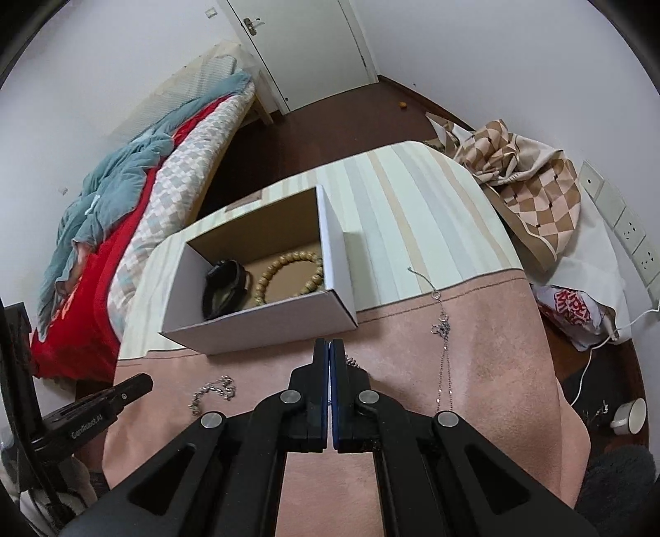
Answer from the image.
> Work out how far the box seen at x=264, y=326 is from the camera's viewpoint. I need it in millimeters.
About 198 millimeters.
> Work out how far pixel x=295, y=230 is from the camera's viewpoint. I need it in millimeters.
About 273 millimeters.
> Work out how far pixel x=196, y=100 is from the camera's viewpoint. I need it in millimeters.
About 1304 millimeters.
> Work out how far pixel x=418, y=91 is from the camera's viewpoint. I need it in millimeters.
About 1220 millimeters.
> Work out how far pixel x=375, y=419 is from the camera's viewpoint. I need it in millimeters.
About 69 millimeters.
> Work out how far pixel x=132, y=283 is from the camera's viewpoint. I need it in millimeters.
About 414 millimeters.
